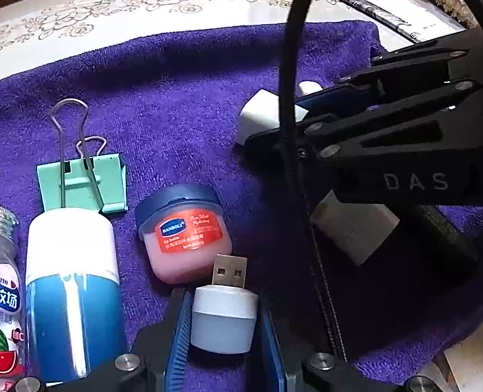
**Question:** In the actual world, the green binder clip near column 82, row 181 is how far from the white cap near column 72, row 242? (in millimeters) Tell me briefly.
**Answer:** Somewhere around 46 millimeters.

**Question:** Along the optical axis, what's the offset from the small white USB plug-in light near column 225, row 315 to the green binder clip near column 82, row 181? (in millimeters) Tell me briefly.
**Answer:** 36 millimeters more distance.

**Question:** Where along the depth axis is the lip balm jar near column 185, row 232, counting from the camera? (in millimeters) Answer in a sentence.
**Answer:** I'd estimate 122 millimeters.

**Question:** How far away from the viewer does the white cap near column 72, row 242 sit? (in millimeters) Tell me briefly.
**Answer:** Somewhere near 98 millimeters.

